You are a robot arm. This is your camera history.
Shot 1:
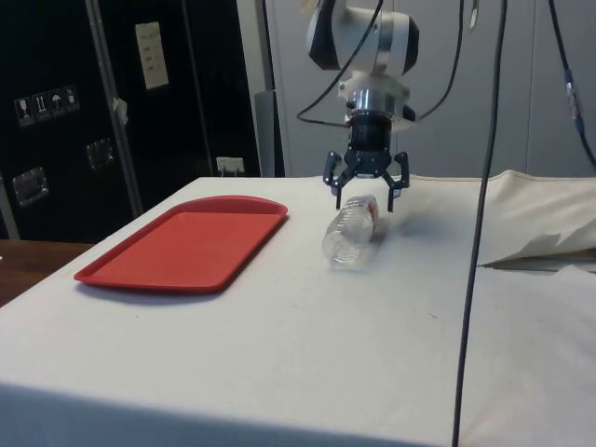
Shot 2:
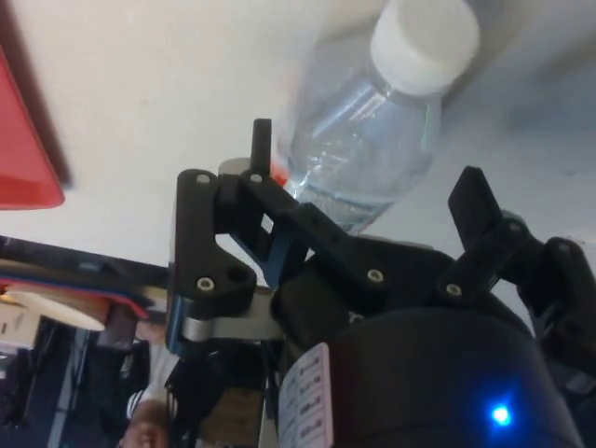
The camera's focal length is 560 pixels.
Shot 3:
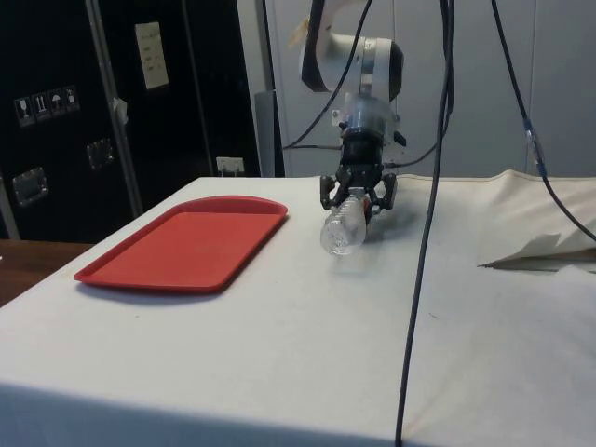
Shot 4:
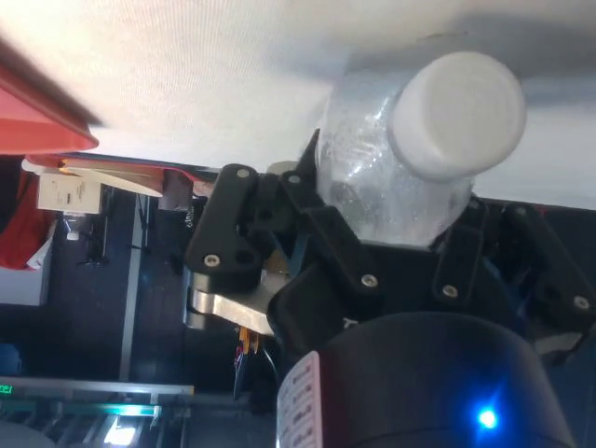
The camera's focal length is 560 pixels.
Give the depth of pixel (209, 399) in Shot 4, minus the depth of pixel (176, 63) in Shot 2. 419.6 centimeters.
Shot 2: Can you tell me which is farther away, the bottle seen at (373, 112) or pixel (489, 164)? Pixel (489, 164).
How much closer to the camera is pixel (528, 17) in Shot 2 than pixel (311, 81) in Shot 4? 3.4 centimeters.
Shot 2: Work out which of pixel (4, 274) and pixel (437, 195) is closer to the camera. Pixel (437, 195).
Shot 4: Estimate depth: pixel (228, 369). 448.1 centimeters.
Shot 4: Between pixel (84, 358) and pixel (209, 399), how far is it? 100.2 centimeters.
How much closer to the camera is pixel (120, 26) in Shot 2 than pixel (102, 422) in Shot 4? 397.2 centimeters.
